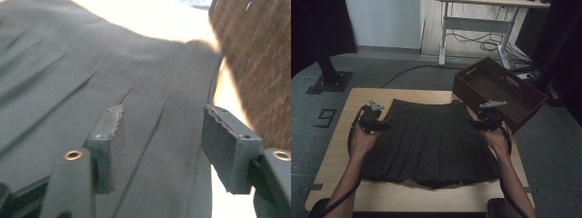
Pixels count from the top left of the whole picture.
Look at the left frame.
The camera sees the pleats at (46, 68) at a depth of 29.5 cm.
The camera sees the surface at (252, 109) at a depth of 23.7 cm.
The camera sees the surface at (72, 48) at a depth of 31.7 cm.
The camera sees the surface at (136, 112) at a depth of 25.7 cm.
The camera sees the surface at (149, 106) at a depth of 26.0 cm.
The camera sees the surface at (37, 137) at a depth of 23.9 cm.
